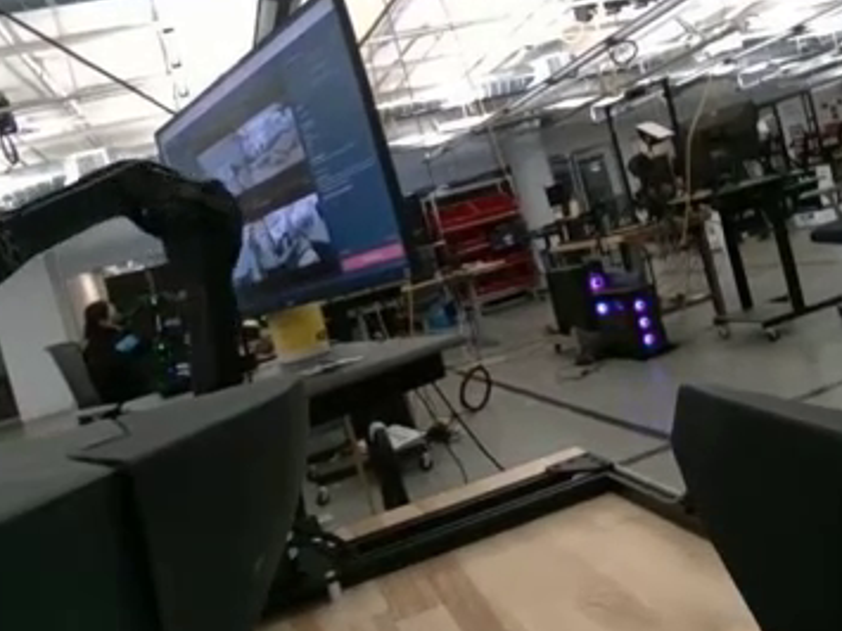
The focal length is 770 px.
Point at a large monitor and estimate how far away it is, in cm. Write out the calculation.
Position in the image: (281, 134)
Edge pixels: (245, 57), (317, 300)
Size in the image = √((317 − 245)² + (300 − 57)²) = 253 px
True size ≈ 43.2 cm
Depth = focal length × true size / size in the image = 770 × 43.2 / 253 = 131.5 cm
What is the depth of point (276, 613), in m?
0.75
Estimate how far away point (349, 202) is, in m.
1.16
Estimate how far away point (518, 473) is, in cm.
92.4
